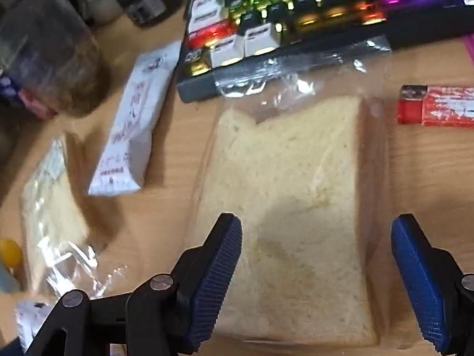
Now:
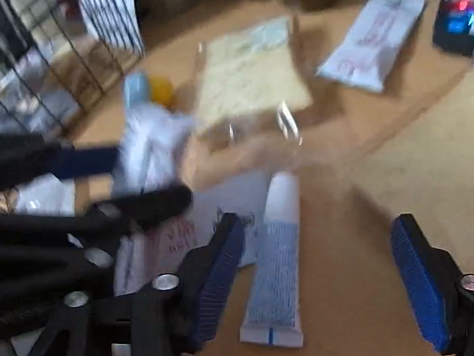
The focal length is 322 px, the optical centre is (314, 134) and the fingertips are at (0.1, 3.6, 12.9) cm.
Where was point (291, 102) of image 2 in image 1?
[77, 236]
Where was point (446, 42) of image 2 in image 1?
[193, 92]
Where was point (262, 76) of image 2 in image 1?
[56, 214]
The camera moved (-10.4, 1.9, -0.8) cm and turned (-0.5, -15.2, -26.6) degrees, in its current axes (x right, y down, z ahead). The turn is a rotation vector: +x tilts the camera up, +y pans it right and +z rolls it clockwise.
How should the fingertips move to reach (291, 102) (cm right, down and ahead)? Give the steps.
In image 1: (77, 236)
Lens distortion: too large to triangulate
Depth by eye ~ 19.8 cm
Right of the camera = (x - centre x) * depth / focal length = (291 - 314) * 19.8 / 322 = -1.4 cm
Down from the camera = (y - centre y) * depth / focal length = (102 - 134) * 19.8 / 322 = -2.0 cm
Offset = (right, down, depth) - fingertips = (-1.4, -2.0, 19.8) - (0.1, 3.6, 12.9) = (-1.5, -5.6, 6.9) cm
Between the fingers? no
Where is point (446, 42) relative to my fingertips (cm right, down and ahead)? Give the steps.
In image 1: (193, 92)
Lens distortion: too large to triangulate
Depth by eye ~ 22.1 cm
Right of the camera ~ 9.9 cm
Down from the camera ~ -6.9 cm
Offset = (right, down, depth) - fingertips = (9.9, -6.9, 22.1) - (0.1, 3.6, 12.9) = (9.8, -10.5, 9.2) cm
Between the fingers? no
